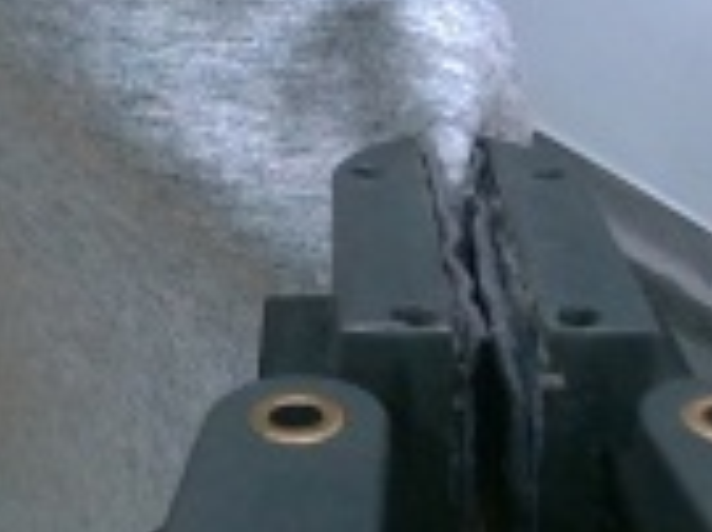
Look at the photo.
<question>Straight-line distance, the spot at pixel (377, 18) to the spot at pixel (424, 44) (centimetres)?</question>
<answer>0.7 centimetres</answer>
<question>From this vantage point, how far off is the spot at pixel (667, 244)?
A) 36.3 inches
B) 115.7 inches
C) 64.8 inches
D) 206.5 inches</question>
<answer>C</answer>
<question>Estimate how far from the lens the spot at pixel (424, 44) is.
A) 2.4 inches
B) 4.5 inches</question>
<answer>B</answer>
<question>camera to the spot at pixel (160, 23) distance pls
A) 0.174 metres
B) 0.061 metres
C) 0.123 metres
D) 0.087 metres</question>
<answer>C</answer>
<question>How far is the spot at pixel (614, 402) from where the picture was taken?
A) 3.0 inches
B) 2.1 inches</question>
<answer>A</answer>
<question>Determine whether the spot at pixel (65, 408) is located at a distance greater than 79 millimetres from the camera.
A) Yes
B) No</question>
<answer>A</answer>
